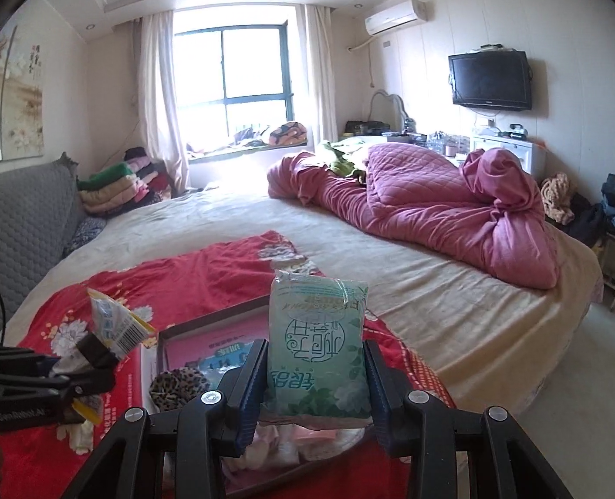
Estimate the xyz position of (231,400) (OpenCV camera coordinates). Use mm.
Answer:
(-23, 44, 69)

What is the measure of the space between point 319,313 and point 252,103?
3.968 metres

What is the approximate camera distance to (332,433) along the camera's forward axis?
20.7 cm

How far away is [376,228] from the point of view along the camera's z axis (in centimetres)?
76.6

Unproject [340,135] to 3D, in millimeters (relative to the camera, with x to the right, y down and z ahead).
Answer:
(406, -1473, 3226)

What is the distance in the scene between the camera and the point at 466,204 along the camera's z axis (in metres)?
0.717

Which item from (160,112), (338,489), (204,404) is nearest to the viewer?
(204,404)

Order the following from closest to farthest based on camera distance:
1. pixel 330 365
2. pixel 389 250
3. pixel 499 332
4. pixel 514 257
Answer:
pixel 330 365, pixel 499 332, pixel 514 257, pixel 389 250

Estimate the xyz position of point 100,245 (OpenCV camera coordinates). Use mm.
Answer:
(-1028, -52, 1047)

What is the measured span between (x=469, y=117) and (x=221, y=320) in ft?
8.252

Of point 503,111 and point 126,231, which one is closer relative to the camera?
point 126,231

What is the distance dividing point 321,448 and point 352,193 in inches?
33.40

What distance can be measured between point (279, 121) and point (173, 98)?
1736mm

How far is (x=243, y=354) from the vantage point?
1.253 feet

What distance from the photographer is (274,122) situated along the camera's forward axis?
3603 mm

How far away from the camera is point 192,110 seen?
3.045 metres

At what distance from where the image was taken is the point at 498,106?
4.964ft

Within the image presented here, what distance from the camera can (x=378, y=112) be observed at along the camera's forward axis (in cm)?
321.8

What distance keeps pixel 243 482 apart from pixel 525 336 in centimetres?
47.4

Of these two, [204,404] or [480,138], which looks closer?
[204,404]

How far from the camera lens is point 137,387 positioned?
0.233 metres

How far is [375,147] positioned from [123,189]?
1.749 m

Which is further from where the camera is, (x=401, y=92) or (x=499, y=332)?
(x=401, y=92)
